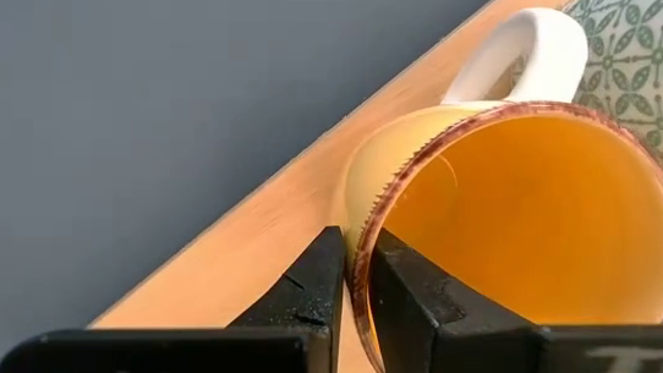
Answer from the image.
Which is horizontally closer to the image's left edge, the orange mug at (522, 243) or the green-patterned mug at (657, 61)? The orange mug.
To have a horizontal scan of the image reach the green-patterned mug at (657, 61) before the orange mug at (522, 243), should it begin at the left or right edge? Right.
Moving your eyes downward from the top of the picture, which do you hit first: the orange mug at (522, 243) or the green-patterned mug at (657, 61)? The green-patterned mug.
